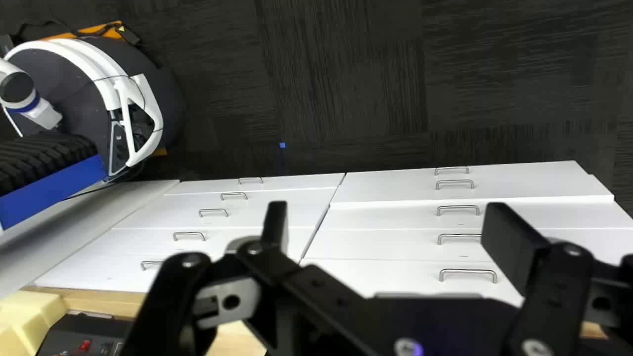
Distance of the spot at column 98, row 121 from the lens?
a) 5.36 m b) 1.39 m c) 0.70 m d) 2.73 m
b
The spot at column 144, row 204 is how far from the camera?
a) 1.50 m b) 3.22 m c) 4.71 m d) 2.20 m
a
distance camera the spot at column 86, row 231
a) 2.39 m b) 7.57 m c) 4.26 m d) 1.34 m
d
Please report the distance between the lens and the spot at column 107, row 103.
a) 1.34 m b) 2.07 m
a
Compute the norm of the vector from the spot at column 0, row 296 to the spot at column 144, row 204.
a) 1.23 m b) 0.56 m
b
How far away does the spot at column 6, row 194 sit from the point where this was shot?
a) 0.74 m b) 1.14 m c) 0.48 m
b
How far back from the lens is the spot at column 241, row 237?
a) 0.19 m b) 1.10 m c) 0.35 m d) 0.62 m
b
